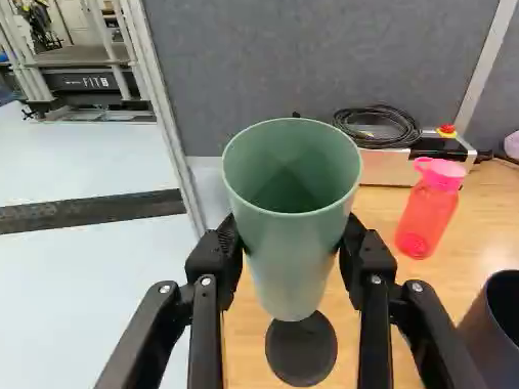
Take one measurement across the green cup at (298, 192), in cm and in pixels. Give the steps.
Real size ≈ 12.8 cm
Endpoints: (279, 118), (323, 290)
Size in the image = sqrt((323 - 279)^2 + (290 - 118)^2) = 178 px
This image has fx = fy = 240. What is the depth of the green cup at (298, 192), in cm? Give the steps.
Distance = focal length * real size / size in the image = 240 * 12.8 / 178 = 17.3 cm
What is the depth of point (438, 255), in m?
0.424
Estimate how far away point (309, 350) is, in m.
0.302
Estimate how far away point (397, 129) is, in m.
0.591
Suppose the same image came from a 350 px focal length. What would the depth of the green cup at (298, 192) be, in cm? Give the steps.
Distance = focal length * real size / size in the image = 350 * 12.8 / 178 = 25.2 cm
